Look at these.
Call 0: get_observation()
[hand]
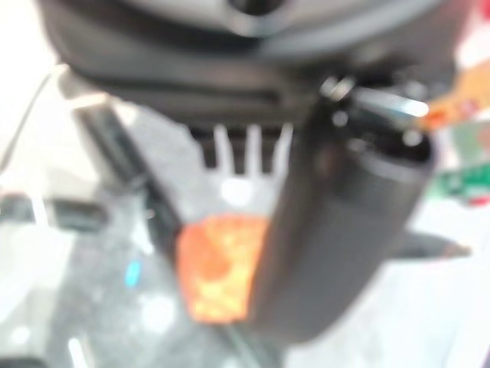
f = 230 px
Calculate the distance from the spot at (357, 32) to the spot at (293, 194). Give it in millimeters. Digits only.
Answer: 37
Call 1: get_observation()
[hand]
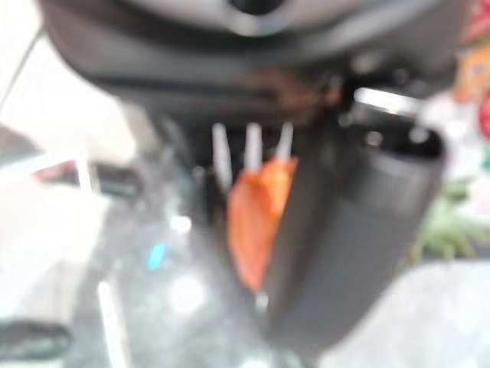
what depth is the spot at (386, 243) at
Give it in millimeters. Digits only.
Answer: 53
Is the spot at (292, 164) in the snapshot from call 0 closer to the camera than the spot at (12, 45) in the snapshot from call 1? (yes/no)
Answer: Yes
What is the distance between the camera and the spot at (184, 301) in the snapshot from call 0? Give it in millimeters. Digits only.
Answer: 233
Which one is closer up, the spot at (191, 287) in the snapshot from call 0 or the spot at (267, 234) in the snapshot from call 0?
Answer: spot at (267, 234) in the snapshot from call 0
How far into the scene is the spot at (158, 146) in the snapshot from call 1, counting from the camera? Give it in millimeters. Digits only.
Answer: 171
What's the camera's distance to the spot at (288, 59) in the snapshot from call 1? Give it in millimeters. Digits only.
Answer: 43
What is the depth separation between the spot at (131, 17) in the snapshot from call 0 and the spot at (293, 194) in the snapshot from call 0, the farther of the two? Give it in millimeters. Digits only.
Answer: 27
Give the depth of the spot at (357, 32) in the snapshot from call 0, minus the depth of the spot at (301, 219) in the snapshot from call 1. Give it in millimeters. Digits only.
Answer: -28
